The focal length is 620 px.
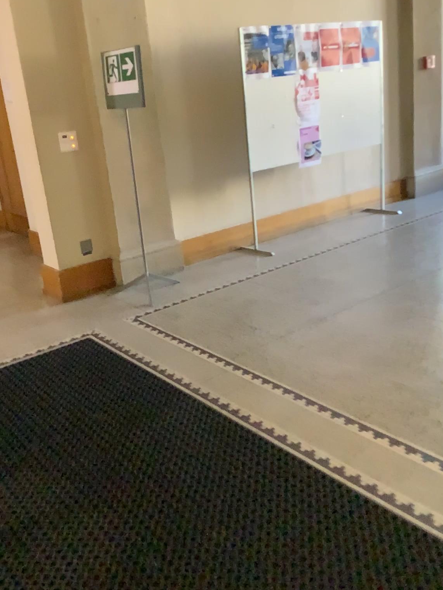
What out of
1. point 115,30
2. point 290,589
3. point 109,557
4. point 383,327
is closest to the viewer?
point 290,589

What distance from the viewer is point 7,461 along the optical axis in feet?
9.18

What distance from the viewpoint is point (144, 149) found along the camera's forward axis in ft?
16.1

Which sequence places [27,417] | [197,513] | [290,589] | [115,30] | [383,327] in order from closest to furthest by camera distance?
[290,589]
[197,513]
[27,417]
[383,327]
[115,30]

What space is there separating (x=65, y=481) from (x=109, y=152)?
2.83 m

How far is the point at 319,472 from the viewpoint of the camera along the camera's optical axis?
251 cm

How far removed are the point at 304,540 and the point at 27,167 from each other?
3.46 meters

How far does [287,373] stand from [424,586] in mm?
1507

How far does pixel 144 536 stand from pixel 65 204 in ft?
9.99

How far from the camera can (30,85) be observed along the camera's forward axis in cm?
433

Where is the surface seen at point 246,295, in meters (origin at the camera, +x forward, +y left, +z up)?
(4.55, -0.18, 0.00)

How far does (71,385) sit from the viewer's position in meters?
3.45

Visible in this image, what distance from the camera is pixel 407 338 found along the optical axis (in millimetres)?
3590

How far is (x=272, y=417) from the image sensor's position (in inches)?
116

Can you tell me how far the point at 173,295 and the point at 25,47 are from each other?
2.07 meters

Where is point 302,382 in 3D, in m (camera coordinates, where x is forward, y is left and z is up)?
(3.24, -0.42, -0.45)

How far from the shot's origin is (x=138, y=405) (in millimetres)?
3171

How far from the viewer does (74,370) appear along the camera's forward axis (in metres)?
3.63

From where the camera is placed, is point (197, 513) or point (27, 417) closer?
point (197, 513)

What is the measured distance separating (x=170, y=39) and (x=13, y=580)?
160 inches

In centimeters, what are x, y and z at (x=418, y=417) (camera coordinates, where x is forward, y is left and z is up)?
(281, -88, -55)

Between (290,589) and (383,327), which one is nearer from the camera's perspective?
(290,589)

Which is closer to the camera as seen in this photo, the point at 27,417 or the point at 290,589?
the point at 290,589
